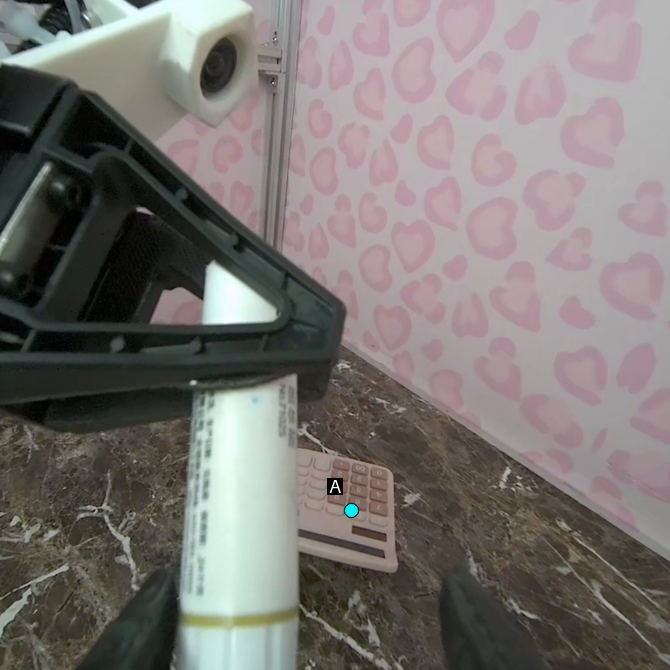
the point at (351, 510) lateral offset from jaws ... 4.9 cm to the right
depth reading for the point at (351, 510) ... 44.1 cm
